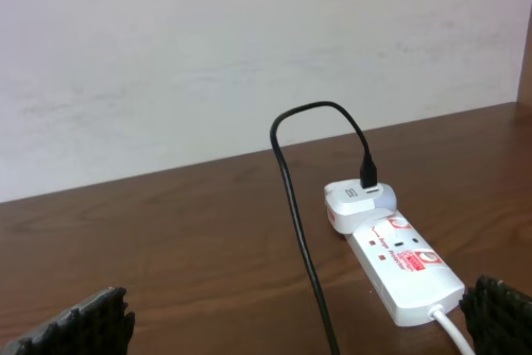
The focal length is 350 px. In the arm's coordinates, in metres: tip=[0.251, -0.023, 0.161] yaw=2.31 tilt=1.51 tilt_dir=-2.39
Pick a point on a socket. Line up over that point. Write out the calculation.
Socket: at (407, 265)
Where the gripper would land: below the image
Gap right in the image: about 0.087 m
Gap up in the image: about 0.170 m
Image right, in the arm's axes = (cos(yaw), sin(yaw)) = (cos(2.31), sin(2.31)) = (-0.674, 0.739)
Image up, in the arm's axes = (-sin(yaw), cos(yaw)) = (-0.739, -0.674)
Move = gap right * image right + gap up * image up = 0.087 * (-0.674, 0.739) + 0.170 * (-0.739, -0.674) = (-0.184, -0.050) m
Goal = tip + move = (0.251, -0.023) + (-0.184, -0.050) = (0.067, -0.073) m
Length of the move = sqrt((-0.184)^2 + (-0.050)^2) = 0.191 m
Lined up before moving (within 0.02 m)? 0.191 >= 0.02, so no
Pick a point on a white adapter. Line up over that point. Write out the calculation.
White adapter: at (357, 204)
Where the gripper would land: below the image
Gap right in the image: about 0.054 m
Gap up in the image: about 0.227 m
Image right, in the arm's axes = (cos(yaw), sin(yaw)) = (cos(2.31), sin(2.31)) = (-0.674, 0.739)
Image up, in the arm's axes = (-sin(yaw), cos(yaw)) = (-0.739, -0.674)
Move = gap right * image right + gap up * image up = 0.054 * (-0.674, 0.739) + 0.227 * (-0.739, -0.674) = (-0.204, -0.113) m
Goal = tip + move = (0.251, -0.023) + (-0.204, -0.113) = (0.047, -0.136) m
Length of the move = sqrt((-0.204)^2 + (-0.113)^2) = 0.233 m
Lined up before moving (within 0.02 m)? 0.233 >= 0.02, so no
